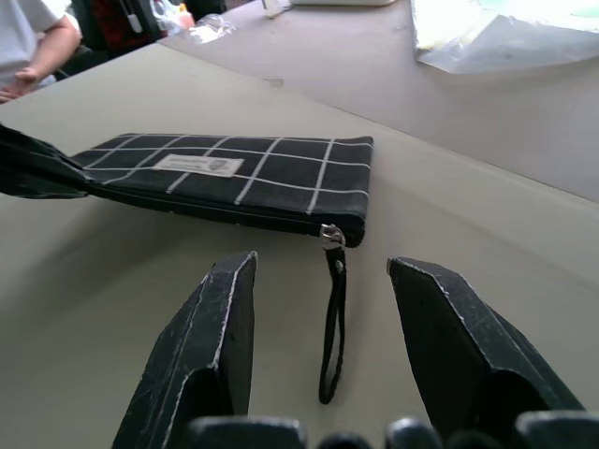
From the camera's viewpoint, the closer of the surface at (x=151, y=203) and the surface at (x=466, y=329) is the surface at (x=466, y=329).
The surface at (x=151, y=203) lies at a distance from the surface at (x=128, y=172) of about 3.8 centimetres.
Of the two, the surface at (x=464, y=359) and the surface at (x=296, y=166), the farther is the surface at (x=296, y=166).
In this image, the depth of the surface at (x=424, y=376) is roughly 7.7 centimetres.
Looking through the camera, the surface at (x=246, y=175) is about 21.8 centimetres away.
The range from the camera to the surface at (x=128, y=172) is 23.0 centimetres.
